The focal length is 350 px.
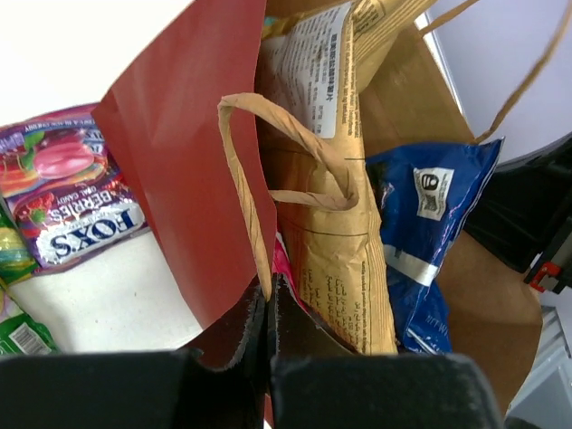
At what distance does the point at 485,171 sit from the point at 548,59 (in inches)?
17.76

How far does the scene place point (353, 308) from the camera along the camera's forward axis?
0.481 ft

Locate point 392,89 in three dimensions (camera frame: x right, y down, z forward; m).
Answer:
(0.073, -0.086, 0.240)

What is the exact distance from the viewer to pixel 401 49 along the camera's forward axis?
0.221 m

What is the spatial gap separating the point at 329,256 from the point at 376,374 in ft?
0.380

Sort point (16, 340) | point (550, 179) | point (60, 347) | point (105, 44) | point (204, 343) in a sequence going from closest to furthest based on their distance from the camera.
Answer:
point (204, 343), point (550, 179), point (16, 340), point (60, 347), point (105, 44)

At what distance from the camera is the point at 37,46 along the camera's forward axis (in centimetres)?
36.6

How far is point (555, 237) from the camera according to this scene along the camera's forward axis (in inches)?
7.03

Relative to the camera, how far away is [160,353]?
0.110ft

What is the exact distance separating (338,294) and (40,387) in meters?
0.127

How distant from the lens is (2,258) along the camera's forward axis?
0.324 metres

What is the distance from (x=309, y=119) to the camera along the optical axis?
146 mm

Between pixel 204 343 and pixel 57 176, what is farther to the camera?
pixel 57 176

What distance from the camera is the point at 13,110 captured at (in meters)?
0.352

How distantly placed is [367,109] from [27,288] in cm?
35.4

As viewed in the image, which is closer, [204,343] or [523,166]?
[204,343]

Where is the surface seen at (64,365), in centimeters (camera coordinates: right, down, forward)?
(-2.1, 1.4, 3.3)

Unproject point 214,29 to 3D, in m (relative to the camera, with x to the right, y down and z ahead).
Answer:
(-0.032, -0.083, 0.158)

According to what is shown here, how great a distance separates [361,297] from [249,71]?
10.1 centimetres

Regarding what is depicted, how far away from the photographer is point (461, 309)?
0.253 metres

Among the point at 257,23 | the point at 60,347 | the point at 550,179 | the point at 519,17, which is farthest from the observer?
the point at 519,17

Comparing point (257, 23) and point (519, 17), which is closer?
point (257, 23)

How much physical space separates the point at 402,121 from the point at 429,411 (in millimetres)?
240
